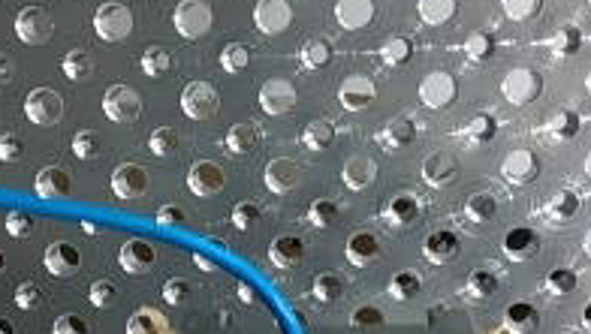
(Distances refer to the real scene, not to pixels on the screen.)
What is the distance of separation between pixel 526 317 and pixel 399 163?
0.054 metres

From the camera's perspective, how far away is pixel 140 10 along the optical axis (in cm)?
23.0

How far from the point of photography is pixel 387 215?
233mm

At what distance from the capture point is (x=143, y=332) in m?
0.245

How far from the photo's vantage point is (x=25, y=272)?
0.242 meters

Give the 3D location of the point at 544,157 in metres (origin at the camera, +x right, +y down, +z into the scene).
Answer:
(0.062, -0.002, 0.227)

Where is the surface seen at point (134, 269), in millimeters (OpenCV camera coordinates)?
(-43, 27, 242)

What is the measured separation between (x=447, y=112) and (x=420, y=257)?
3.8 cm

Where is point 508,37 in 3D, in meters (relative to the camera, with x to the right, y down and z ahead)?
(0.052, -0.031, 0.224)

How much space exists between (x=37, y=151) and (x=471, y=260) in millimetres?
116

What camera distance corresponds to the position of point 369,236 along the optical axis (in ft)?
0.781

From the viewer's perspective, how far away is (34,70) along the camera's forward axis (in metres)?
0.234

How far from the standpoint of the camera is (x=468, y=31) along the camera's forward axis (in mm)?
225

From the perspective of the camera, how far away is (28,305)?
0.802 ft

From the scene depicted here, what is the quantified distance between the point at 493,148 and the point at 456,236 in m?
0.024

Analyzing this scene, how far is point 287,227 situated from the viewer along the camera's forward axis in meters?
0.235

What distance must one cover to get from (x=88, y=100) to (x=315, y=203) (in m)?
0.063
